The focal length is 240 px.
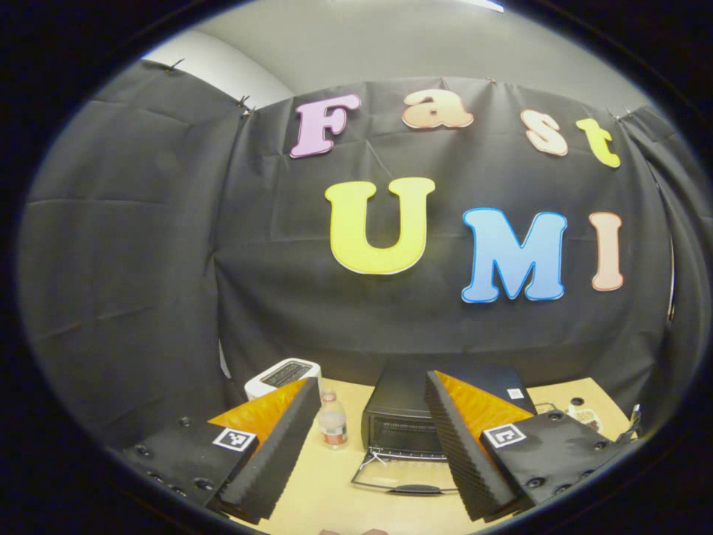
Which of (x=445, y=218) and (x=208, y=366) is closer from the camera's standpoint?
(x=445, y=218)

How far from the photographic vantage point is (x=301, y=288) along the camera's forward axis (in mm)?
817

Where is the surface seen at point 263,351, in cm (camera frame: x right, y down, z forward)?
(-41.0, 40.9, 92.0)

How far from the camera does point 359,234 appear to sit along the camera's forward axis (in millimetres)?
743

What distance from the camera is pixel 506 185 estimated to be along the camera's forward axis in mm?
602

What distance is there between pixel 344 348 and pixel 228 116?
55.88 inches

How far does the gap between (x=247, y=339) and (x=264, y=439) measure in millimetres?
1009

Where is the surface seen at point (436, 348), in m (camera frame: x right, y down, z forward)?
(0.252, 0.291, 0.686)

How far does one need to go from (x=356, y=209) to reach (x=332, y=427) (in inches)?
27.40

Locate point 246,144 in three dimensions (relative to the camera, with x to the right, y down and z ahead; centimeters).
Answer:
(-54.2, -67.7, 91.9)

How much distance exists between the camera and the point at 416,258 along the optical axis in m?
0.69

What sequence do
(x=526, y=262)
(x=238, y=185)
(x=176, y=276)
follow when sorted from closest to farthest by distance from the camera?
1. (x=526, y=262)
2. (x=176, y=276)
3. (x=238, y=185)

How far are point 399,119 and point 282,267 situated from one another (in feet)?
2.47

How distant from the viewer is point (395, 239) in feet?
2.38

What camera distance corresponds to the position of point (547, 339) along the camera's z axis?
0.56 meters

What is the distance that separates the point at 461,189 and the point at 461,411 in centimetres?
72.2

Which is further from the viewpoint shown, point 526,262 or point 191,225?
point 191,225

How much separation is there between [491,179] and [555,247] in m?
0.32

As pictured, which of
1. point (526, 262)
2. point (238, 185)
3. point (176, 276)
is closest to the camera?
point (526, 262)

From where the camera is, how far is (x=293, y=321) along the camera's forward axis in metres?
0.83

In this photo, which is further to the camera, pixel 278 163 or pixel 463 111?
pixel 278 163

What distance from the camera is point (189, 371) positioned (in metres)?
0.72

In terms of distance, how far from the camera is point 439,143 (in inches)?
25.88
